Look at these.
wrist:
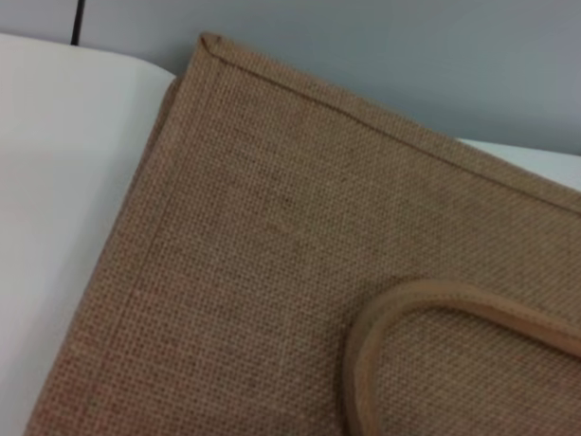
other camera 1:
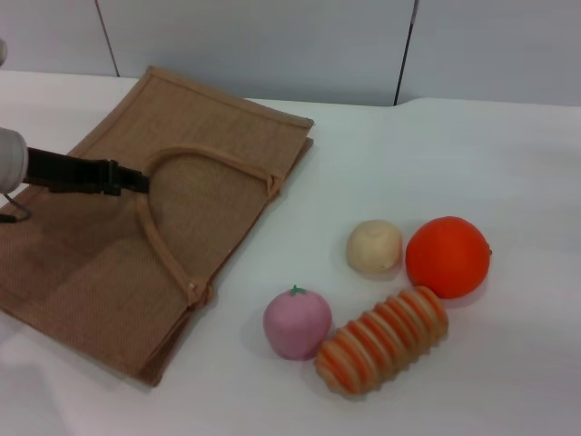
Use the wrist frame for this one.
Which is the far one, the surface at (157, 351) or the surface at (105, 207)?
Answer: the surface at (105, 207)
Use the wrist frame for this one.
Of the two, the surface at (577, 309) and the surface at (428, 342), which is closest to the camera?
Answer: the surface at (428, 342)
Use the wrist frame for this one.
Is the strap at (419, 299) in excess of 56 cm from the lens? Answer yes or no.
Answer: no
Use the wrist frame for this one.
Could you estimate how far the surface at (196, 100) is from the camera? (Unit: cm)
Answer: about 25.9 cm
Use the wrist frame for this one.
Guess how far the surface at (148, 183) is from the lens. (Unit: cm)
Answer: about 22.7 cm
